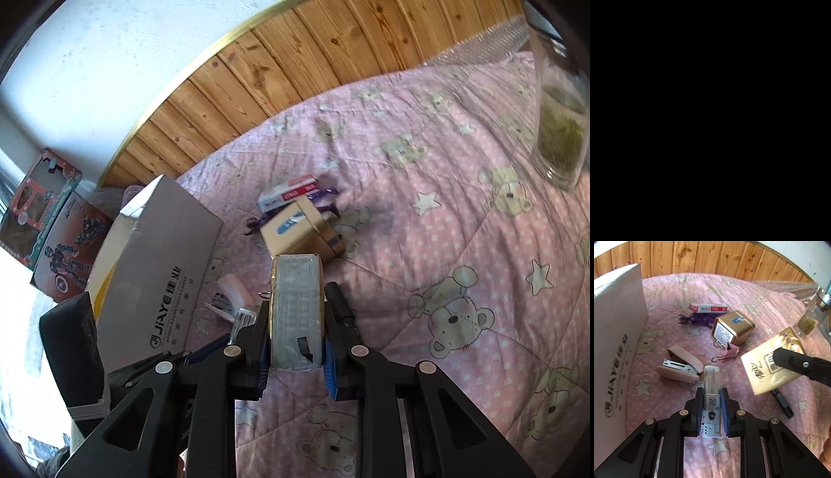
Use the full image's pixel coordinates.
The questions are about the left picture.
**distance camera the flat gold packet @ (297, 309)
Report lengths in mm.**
95 millimeters

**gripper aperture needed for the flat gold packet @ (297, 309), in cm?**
2.3 centimeters

